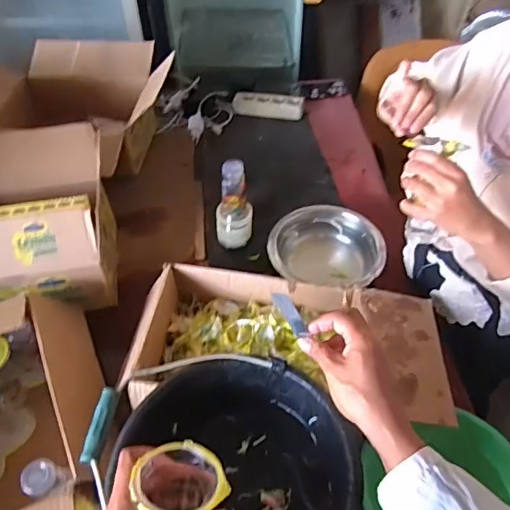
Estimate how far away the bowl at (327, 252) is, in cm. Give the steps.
Opposite edges: (266, 247), (386, 247)
Real size ≈ 24.7 cm
Size in the image = 386 − 266 = 120 px
Focal length ≈ 480 px
Distance from the camera = focal length × real size / size in the image = 480 × 24.7 / 120 = 98.8 cm
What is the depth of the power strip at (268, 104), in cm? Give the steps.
Opposite edges: (232, 102), (304, 109)
Real size ≈ 20.8 cm
Size in the image = √((304 − 232)² + (109 − 102)²) = 72 px
Distance from the camera = focal length × real size / size in the image = 480 × 20.8 / 72 = 138.7 cm
